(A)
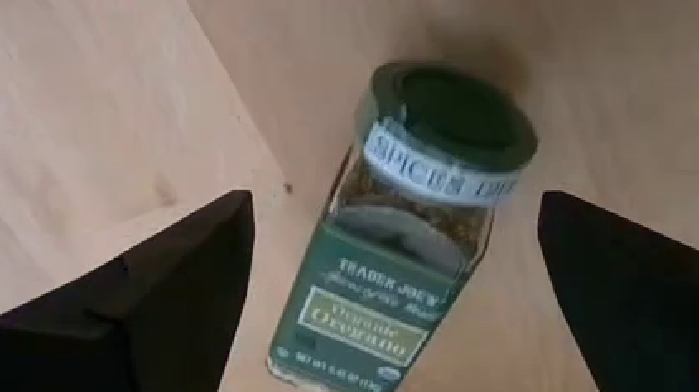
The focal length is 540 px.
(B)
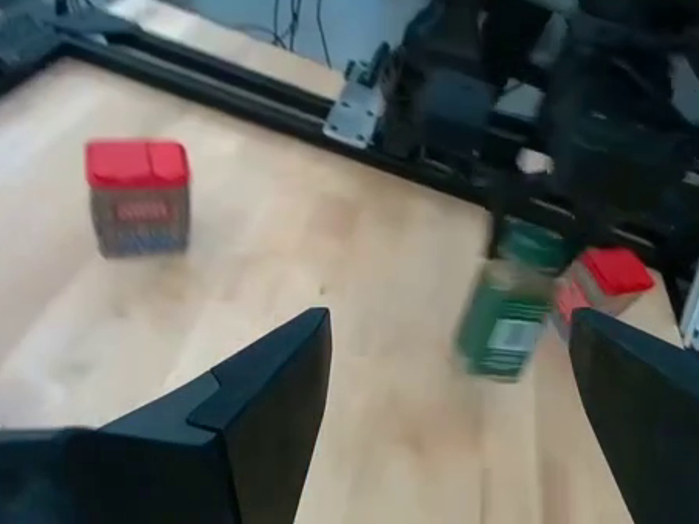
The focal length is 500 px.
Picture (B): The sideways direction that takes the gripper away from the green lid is left.
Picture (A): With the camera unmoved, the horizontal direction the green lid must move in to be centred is left.
